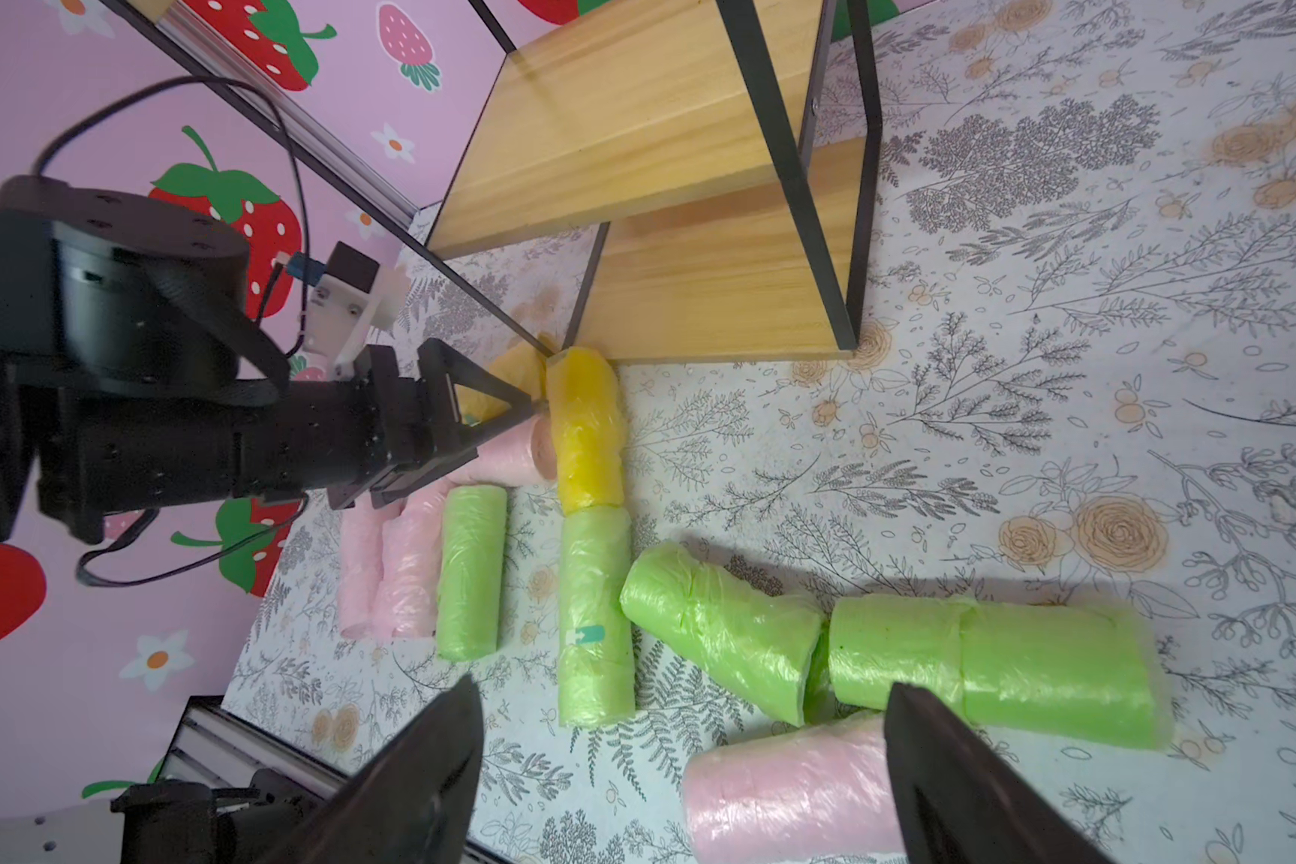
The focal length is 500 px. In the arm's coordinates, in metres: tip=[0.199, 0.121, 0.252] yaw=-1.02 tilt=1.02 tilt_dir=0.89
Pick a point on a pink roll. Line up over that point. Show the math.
Pink roll: at (789, 796)
Where the gripper would land: (870, 716)
Gap right in the picture ≈ -0.045 m
Gap up in the picture ≈ -0.035 m
Picture right, in the arm's axes = (cos(yaw), sin(yaw)) = (cos(-1.02), sin(-1.02)) = (0.523, -0.852)
Picture up, in the arm's axes = (-sin(yaw), cos(yaw)) = (0.852, 0.523)
Move = gap right × picture right + gap up × picture up = -0.045 × (0.523, -0.852) + (-0.035) × (0.852, 0.523) = (-0.053, 0.020) m
Target = tip + move = (0.199, 0.121) + (-0.053, 0.020) = (0.146, 0.141) m
Distance to move = √((-0.053)² + 0.020²) = 0.057 m
Already lined up (within 0.02 m)? 0.057 ≥ 0.02, so no
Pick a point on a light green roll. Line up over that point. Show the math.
Light green roll: at (474, 517)
Where the gripper would land: (870, 716)
Gap right in the picture ≈ -0.316 m
Gap up in the picture ≈ 0.143 m
Picture right, in the arm's axes = (cos(yaw), sin(yaw)) = (cos(-1.02), sin(-1.02)) = (0.523, -0.852)
Picture up, in the arm's axes = (-sin(yaw), cos(yaw)) = (0.852, 0.523)
Move = gap right × picture right + gap up × picture up = -0.316 × (0.523, -0.852) + 0.143 × (0.852, 0.523) = (-0.043, 0.344) m
Target = tip + move = (0.199, 0.121) + (-0.043, 0.344) = (0.156, 0.465) m
Distance to move = √((-0.043)² + 0.344²) = 0.347 m
Already lined up (within 0.02 m)? 0.347 ≥ 0.02, so no
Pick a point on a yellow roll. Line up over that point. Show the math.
Yellow roll: at (590, 423)
Where the gripper would land: (870, 716)
Gap right in the picture ≈ -0.190 m
Gap up in the picture ≈ 0.197 m
Picture right, in the arm's axes = (cos(yaw), sin(yaw)) = (cos(-1.02), sin(-1.02)) = (0.523, -0.852)
Picture up, in the arm's axes = (-sin(yaw), cos(yaw)) = (0.852, 0.523)
Move = gap right × picture right + gap up × picture up = -0.190 × (0.523, -0.852) + 0.197 × (0.852, 0.523) = (0.068, 0.265) m
Target = tip + move = (0.199, 0.121) + (0.068, 0.265) = (0.267, 0.386) m
Distance to move = √(0.068² + 0.265²) = 0.274 m
Already lined up (within 0.02 m)? 0.274 ≥ 0.02, so no
